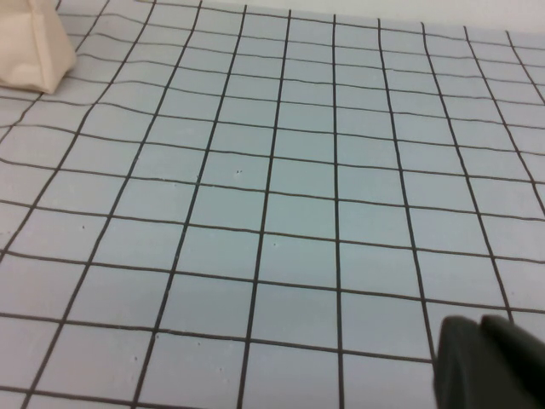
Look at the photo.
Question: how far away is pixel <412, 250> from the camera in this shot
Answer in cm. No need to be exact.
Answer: It's 34 cm away.

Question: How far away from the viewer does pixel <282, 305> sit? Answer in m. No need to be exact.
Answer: Close to 0.30 m.

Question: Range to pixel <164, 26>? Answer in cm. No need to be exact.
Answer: I'd say 54 cm.

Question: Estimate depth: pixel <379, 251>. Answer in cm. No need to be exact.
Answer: The camera is 34 cm from pixel <379, 251>.

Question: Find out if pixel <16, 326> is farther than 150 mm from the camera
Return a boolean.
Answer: true

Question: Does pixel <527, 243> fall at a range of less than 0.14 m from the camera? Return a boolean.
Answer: false

